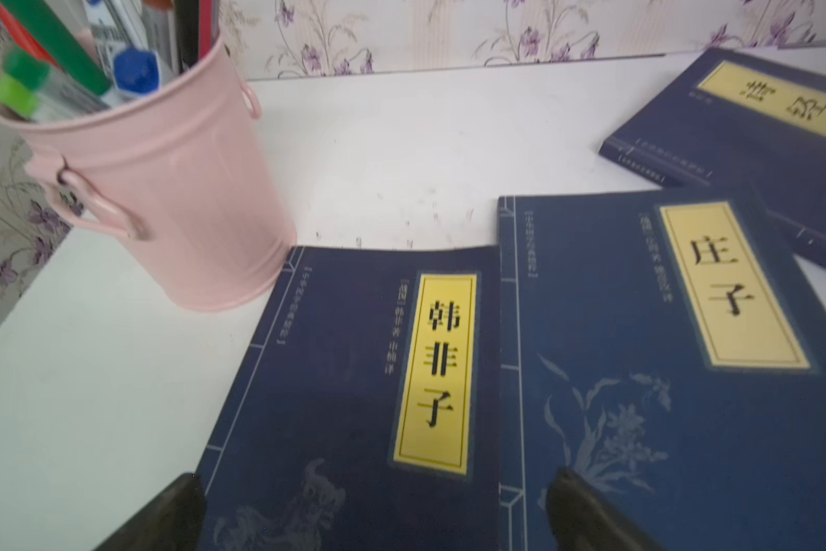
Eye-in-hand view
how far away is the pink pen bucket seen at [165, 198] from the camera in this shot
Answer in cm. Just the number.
15.6
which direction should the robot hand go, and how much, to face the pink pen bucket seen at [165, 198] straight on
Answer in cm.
left by 9.5 and up by 5.2
